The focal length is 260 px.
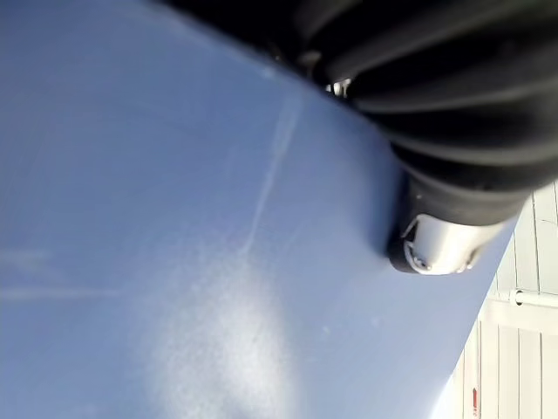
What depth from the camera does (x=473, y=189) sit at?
0.222 ft

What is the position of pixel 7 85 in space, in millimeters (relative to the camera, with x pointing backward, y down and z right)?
(-41, -21, -44)

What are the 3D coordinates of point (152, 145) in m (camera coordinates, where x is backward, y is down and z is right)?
(-0.063, -0.017, -0.032)

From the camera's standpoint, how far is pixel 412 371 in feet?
0.41

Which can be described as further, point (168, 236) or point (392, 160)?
point (392, 160)

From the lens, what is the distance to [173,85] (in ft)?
0.20

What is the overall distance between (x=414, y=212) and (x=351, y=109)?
0.04 meters

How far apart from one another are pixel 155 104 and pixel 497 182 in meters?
0.09

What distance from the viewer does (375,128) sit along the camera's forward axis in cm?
10.3

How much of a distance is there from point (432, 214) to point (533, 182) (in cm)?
2.5

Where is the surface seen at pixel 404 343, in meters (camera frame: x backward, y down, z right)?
(-0.113, 0.054, 0.050)

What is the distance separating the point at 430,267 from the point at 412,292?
0.02m

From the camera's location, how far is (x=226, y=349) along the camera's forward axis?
7.5 centimetres

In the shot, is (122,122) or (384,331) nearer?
(122,122)

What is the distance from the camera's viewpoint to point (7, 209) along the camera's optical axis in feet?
0.15

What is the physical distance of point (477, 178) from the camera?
65mm

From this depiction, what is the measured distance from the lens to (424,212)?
8.4 cm

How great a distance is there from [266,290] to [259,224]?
0.02m

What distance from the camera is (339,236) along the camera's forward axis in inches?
3.26

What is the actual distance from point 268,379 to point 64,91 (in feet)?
0.32

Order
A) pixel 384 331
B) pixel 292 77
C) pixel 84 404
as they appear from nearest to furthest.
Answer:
pixel 84 404 → pixel 292 77 → pixel 384 331

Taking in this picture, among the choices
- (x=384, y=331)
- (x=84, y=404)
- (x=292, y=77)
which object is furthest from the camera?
(x=384, y=331)
